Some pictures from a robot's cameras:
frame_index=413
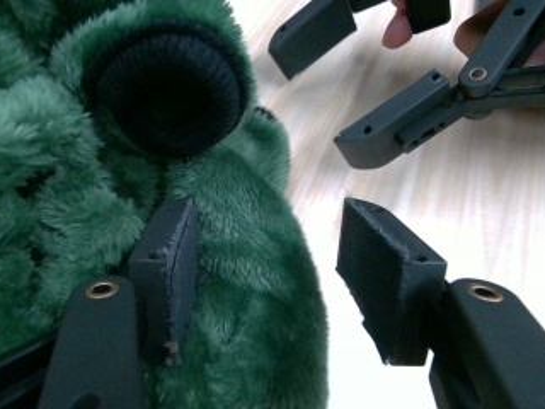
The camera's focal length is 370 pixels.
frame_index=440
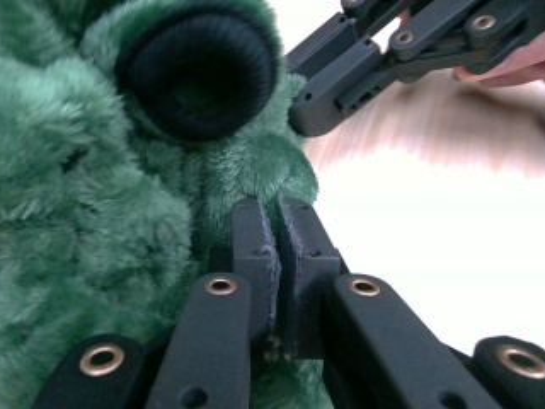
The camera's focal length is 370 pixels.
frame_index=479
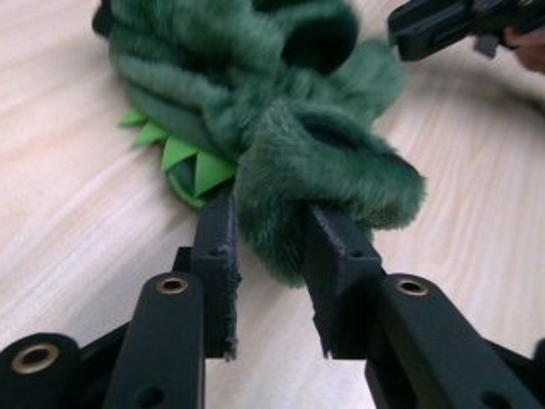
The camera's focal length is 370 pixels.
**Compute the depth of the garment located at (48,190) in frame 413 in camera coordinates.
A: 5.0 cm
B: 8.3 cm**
B

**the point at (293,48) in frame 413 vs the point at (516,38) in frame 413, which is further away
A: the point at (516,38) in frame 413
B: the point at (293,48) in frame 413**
B

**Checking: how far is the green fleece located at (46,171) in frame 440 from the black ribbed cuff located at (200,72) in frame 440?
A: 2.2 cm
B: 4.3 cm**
B

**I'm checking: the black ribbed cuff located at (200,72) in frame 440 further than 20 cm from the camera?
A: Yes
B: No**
B

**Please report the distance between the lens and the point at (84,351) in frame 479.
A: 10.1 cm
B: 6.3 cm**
B

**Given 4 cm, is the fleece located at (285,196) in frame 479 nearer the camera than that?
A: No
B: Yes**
A

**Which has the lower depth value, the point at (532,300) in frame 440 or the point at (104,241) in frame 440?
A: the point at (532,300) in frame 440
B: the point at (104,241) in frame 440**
B

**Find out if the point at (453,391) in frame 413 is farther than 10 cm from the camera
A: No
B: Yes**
A

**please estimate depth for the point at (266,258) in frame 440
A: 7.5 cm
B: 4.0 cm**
A

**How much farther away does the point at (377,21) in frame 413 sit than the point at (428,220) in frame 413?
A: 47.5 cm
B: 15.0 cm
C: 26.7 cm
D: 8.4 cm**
D

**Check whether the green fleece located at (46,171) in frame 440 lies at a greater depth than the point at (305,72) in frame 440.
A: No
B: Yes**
A

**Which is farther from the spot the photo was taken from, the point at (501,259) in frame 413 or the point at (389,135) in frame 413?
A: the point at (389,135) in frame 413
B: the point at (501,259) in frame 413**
B

